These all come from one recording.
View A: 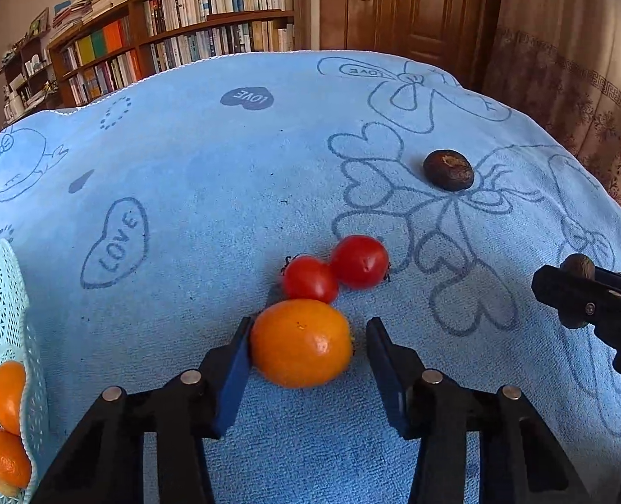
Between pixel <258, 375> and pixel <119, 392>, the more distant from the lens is pixel <258, 375>.
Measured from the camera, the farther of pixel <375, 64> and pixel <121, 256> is pixel <375, 64>.
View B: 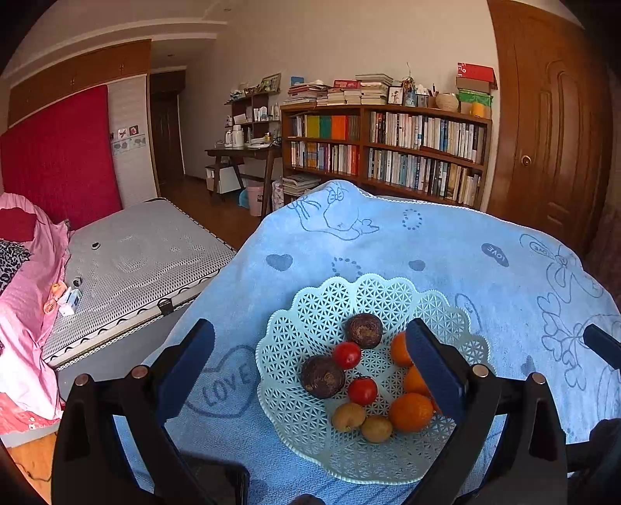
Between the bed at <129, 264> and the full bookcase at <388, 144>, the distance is 66in.
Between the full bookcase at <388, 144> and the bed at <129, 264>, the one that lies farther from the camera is the full bookcase.
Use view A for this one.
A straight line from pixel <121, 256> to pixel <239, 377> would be 5in long.
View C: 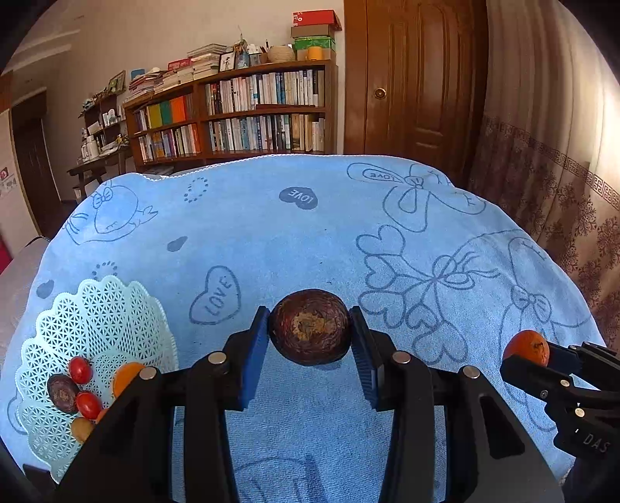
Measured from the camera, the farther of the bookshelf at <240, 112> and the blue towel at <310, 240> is the bookshelf.
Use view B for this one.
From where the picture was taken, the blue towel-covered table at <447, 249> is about 16in away.
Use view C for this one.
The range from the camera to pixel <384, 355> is 3in.
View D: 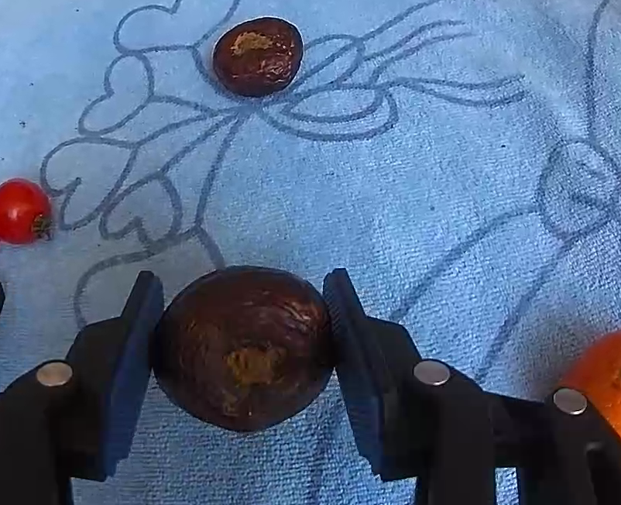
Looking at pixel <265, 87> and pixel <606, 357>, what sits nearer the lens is pixel <606, 357>.
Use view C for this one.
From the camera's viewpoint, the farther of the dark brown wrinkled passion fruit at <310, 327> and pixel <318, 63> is pixel <318, 63>.
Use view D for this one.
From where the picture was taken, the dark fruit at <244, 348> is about 4in away.
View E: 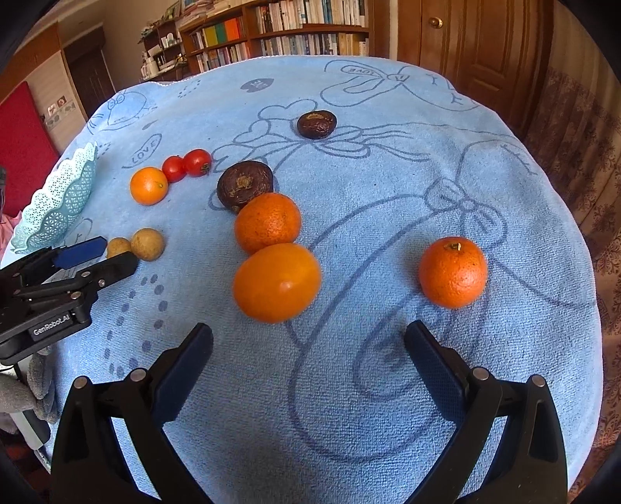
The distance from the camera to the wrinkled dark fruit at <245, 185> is 6in.
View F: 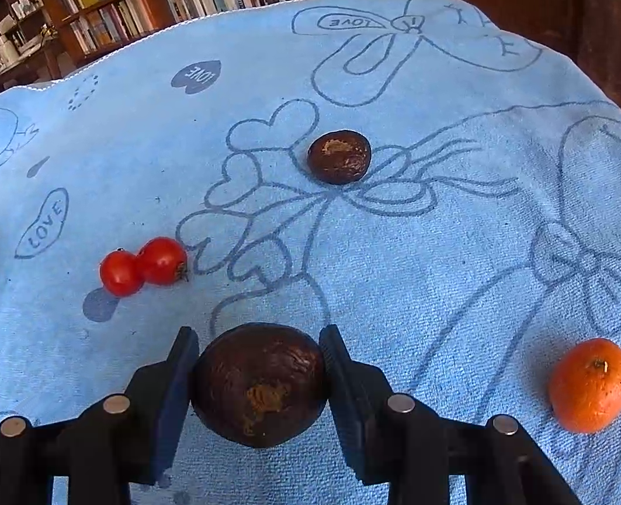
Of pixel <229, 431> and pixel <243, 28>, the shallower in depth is pixel <229, 431>.
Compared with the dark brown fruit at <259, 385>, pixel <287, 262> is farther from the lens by 4in.
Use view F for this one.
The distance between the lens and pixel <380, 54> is 12in.
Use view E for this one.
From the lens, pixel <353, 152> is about 8in away.
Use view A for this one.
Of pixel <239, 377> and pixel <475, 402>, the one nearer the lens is pixel <475, 402>.
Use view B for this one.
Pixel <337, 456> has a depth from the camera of 5in.
